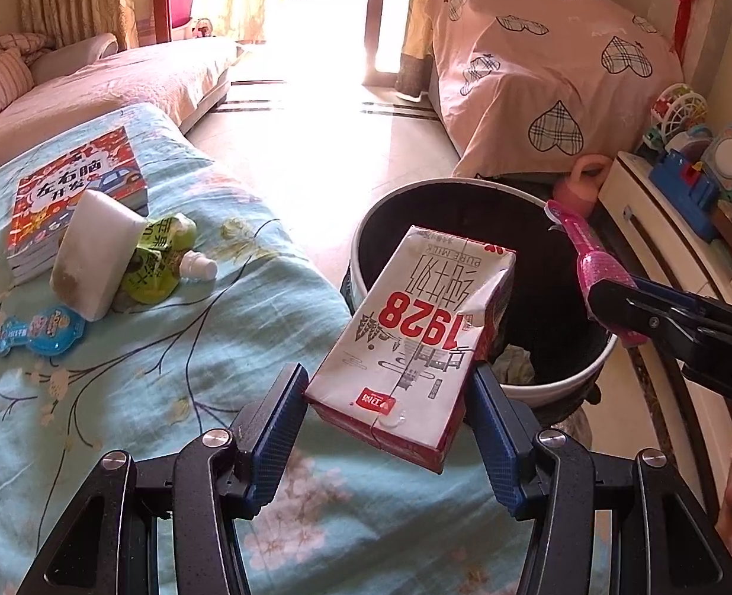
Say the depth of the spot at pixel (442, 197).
Approximately 30.7cm

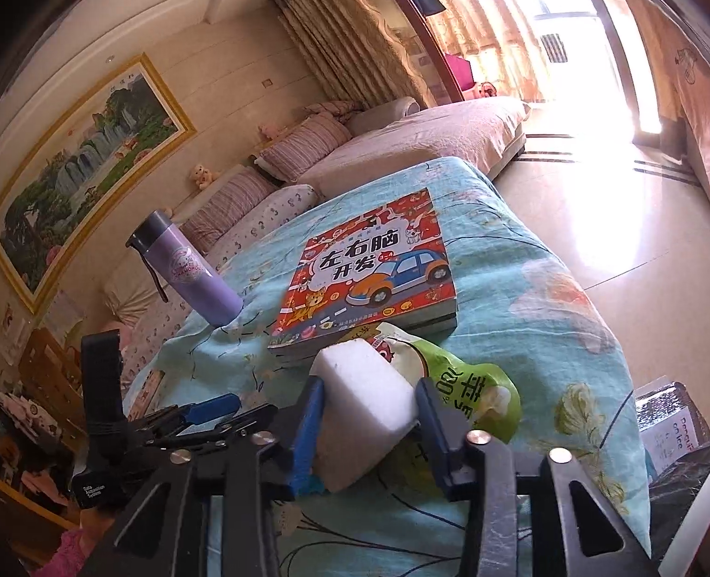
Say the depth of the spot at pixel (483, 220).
Approximately 26.2cm

